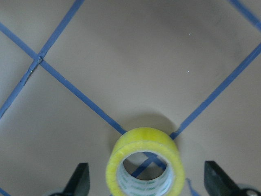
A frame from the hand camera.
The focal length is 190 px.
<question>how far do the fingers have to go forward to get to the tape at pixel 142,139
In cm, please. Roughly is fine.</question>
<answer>The forward offset of the tape at pixel 142,139 from the gripper's fingertips along the approach axis is 10 centimetres.</answer>
